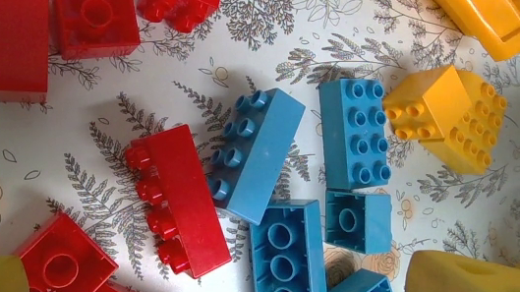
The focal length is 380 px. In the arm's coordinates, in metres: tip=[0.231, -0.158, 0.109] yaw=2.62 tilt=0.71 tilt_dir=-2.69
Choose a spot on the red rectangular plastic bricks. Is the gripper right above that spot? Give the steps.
Red rectangular plastic bricks: pixel (176, 199)
Where the gripper would land: (125, 225)
Offset right in the image ≈ 0.014 m
Offset up in the image ≈ 0.014 m
Image right, in the arm's axes = (cos(yaw), sin(yaw)) = (cos(2.62), sin(2.62)) = (-0.867, 0.498)
Image up, in the arm's axes = (-sin(yaw), cos(yaw)) = (-0.498, -0.867)
Move = offset right × image right + offset up × image up = 0.014 × (-0.867, 0.498) + 0.014 × (-0.498, -0.867) = (-0.019, -0.005) m
Goal = tip + move = (0.231, -0.158) + (-0.019, -0.005) = (0.212, -0.163) m
Length of the move = √((-0.019)² + (-0.005)²) = 0.01965 m
Lined up (within 0.02 m)? 0.01965 < 0.02, so yes
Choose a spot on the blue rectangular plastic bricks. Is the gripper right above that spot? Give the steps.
Blue rectangular plastic bricks: pixel (260, 149)
Where the gripper would land: (125, 225)
Offset right in the image ≈ 0.054 m
Offset up in the image ≈ 0.034 m
Image right, in the arm's axes = (cos(yaw), sin(yaw)) = (cos(2.62), sin(2.62)) = (-0.867, 0.498)
Image up, in the arm's axes = (-sin(yaw), cos(yaw)) = (-0.498, -0.867)
Move = offset right × image right + offset up × image up = 0.054 × (-0.867, 0.498) + 0.034 × (-0.498, -0.867) = (-0.064, -0.003) m
Goal = tip + move = (0.231, -0.158) + (-0.064, -0.003) = (0.167, -0.161) m
Length of the move = √((-0.064)² + (-0.003)²) = 0.064 m
Lined up (within 0.02 m)? 0.064 ≥ 0.02, so no
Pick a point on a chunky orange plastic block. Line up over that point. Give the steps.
Chunky orange plastic block: pixel (446, 116)
Where the gripper would land: (125, 225)
Offset right in the image ≈ 0.191 m
Offset up in the image ≈ 0.057 m
Image right, in the arm's axes = (cos(yaw), sin(yaw)) = (cos(2.62), sin(2.62)) = (-0.867, 0.498)
Image up, in the arm's axes = (-sin(yaw), cos(yaw)) = (-0.498, -0.867)
Move = offset right × image right + offset up × image up = 0.191 × (-0.867, 0.498) + 0.057 × (-0.498, -0.867) = (-0.194, 0.046) m
Goal = tip + move = (0.231, -0.158) + (-0.194, 0.046) = (0.037, -0.112) m
Length of the move = √((-0.194)² + 0.046²) = 0.199 m
Lined up before the move (within 0.02 m)? 0.199 ≥ 0.02, so no
